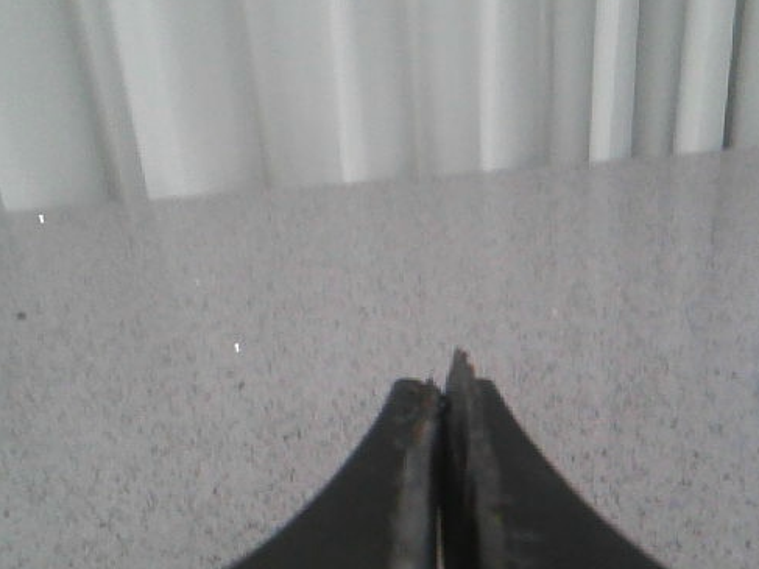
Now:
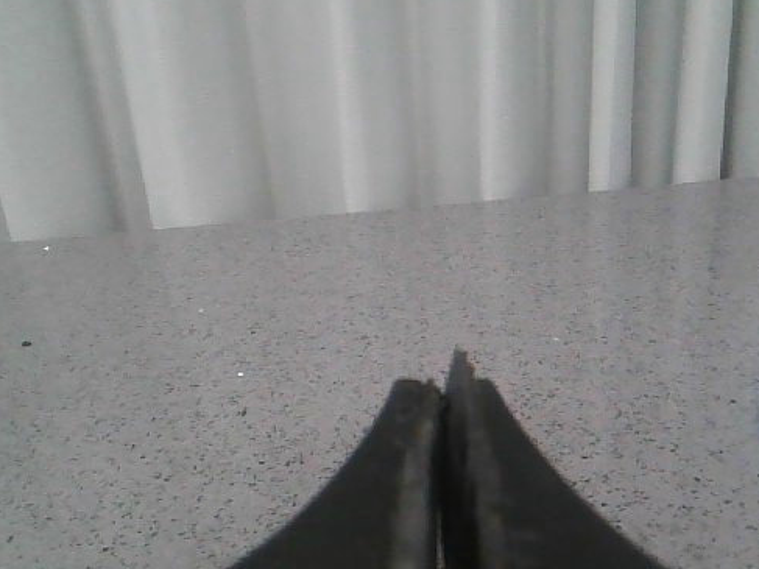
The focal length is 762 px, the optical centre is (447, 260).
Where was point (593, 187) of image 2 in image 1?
[593, 157]
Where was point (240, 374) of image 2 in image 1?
[237, 346]
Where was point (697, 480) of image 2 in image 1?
[696, 455]
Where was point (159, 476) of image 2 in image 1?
[156, 450]
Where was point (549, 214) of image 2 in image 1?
[549, 184]
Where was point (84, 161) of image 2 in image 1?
[77, 129]
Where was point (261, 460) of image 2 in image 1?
[258, 435]
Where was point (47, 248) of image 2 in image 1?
[41, 217]
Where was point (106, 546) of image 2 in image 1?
[103, 521]
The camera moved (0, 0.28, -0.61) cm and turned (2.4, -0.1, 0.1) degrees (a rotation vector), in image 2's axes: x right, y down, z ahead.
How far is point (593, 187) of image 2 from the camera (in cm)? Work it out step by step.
Same point in image 1: (593, 157)
Lens distortion: small
With the camera's turn undone = (593, 157) rotated by (-2.4, 0.1, -0.1) degrees = (594, 189)
Parallax in y = 189 - 187 = 2 px, too small to triangulate
Depth ≈ 76.3 cm
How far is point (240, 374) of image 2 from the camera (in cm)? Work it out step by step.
Same point in image 1: (237, 346)
Lens distortion: small
With the camera's turn undone = (237, 346) rotated by (-2.4, 0.1, -0.1) degrees = (237, 379)
Parallax in y = 379 - 374 = 5 px, too small to triangulate
Depth ≈ 47.1 cm
